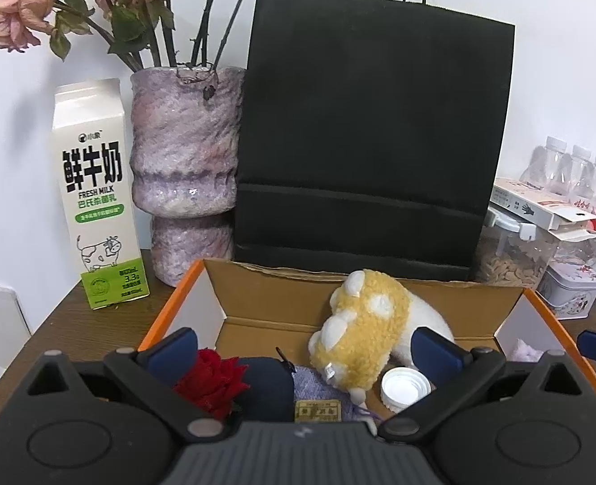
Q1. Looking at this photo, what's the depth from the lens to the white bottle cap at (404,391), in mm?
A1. 235

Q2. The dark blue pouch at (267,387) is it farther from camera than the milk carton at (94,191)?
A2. No

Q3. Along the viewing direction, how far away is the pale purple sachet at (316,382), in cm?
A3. 24

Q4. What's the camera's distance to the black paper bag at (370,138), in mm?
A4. 294

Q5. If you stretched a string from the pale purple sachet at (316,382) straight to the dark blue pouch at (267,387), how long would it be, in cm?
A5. 5

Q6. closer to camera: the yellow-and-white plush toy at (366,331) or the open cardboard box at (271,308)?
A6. yellow-and-white plush toy

